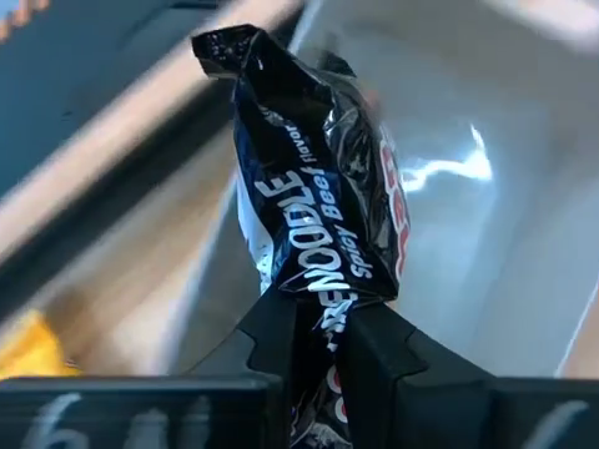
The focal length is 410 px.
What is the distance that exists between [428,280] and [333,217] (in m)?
0.134

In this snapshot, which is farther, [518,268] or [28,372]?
[518,268]

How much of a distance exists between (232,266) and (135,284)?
4.9 centimetres

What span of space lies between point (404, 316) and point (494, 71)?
0.131m

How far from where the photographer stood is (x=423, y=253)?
0.205 metres

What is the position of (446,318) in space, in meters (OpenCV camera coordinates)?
(0.074, 0.048, 0.207)

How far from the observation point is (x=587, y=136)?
0.211 m

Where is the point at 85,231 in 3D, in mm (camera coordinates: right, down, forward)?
(-104, 3, 191)

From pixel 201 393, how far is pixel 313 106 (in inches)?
3.02

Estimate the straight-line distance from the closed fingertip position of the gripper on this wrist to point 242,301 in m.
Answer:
0.097

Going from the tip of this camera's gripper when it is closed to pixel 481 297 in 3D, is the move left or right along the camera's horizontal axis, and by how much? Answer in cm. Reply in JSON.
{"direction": "right", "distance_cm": 8.7}

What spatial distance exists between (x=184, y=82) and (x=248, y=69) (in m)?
0.107

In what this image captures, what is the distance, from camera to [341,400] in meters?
0.086

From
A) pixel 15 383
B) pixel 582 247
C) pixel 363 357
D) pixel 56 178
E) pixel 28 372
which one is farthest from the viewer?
pixel 582 247

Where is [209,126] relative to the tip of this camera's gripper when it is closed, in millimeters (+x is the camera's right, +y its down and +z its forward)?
(-49, -67, 85)

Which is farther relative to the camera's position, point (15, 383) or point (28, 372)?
point (28, 372)

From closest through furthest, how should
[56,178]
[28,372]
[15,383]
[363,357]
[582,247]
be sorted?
[15,383], [363,357], [28,372], [56,178], [582,247]

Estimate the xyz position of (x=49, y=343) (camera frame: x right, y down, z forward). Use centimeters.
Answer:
(-11.2, 5.3, 17.4)

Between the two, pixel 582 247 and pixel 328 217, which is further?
pixel 582 247

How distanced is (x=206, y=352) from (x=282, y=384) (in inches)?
5.98

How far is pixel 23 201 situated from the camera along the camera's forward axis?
0.191m

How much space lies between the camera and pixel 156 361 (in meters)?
0.198

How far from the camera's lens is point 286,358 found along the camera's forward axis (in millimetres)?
64

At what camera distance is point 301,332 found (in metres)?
0.084

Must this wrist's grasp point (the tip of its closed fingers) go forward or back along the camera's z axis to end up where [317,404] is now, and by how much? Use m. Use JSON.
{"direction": "back", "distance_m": 0.025}

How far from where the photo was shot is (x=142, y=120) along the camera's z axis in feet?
0.633

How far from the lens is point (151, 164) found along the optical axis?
0.627 feet
